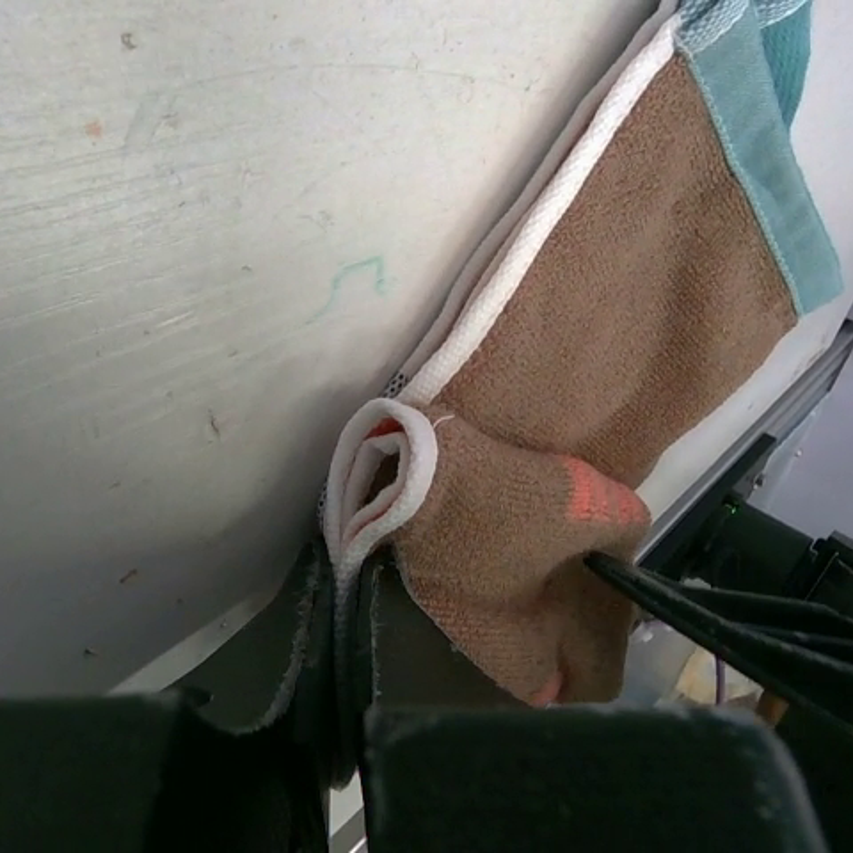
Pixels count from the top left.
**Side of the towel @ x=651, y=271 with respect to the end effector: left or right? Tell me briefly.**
Hmm, right.

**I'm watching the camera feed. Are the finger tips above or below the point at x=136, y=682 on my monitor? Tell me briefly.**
In the photo, the finger tips are above the point at x=136, y=682.

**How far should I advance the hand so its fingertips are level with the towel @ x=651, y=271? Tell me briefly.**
About 7 centimetres along the axis.

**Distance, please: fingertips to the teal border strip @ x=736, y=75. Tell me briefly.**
The gap is 14 centimetres.

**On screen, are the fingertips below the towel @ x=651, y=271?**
Yes.

